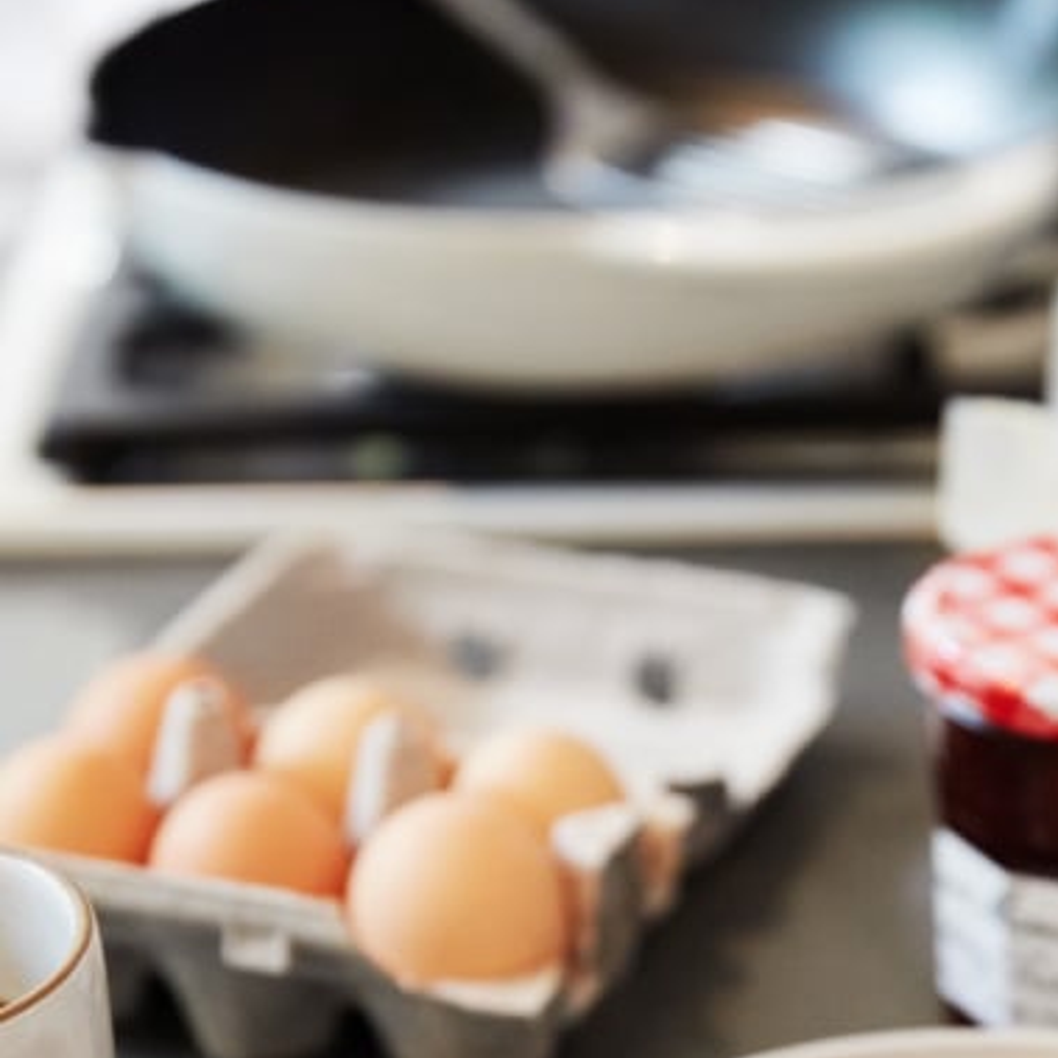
In this image, the depth of the cardboard egg carton is roughly 97.9 cm.
